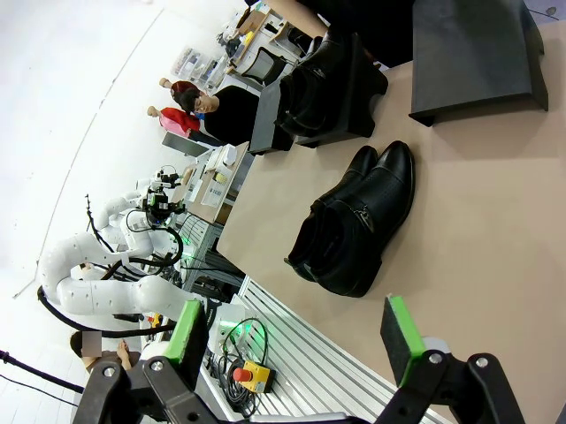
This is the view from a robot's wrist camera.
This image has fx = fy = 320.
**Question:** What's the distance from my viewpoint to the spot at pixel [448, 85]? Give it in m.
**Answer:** I'd say 0.391 m.

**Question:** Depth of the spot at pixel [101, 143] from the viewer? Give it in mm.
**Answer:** 4510 mm, roughly.

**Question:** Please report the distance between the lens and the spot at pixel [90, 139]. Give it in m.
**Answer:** I'd estimate 4.410 m.

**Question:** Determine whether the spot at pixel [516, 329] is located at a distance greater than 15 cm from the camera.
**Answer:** Yes

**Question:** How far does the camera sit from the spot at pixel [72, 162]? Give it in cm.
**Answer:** 432.2 cm from the camera.

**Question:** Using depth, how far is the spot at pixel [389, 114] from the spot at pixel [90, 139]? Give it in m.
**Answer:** That's roughly 5.161 m.

